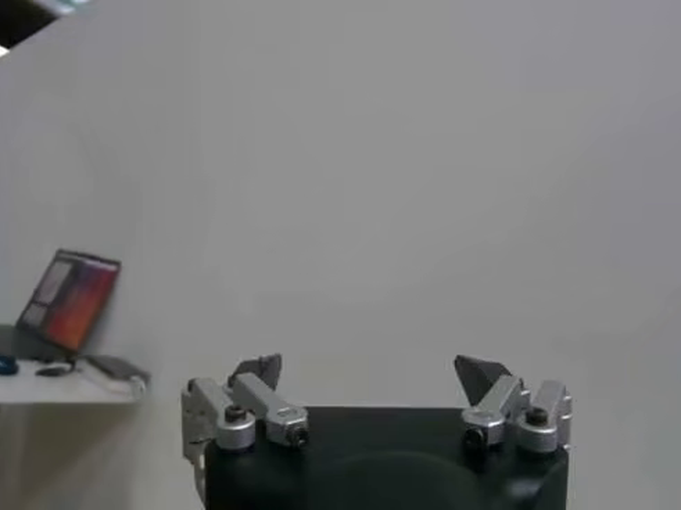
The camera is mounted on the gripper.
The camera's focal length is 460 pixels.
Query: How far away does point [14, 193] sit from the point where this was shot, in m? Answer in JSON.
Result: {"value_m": 1.45}
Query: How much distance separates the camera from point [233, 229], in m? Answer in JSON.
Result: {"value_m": 0.87}
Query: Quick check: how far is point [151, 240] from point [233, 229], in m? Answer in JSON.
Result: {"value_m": 0.27}
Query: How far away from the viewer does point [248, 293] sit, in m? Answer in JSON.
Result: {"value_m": 0.81}
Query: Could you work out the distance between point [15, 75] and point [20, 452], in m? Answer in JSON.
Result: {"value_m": 1.27}
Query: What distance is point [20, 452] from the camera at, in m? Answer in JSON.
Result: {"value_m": 1.21}
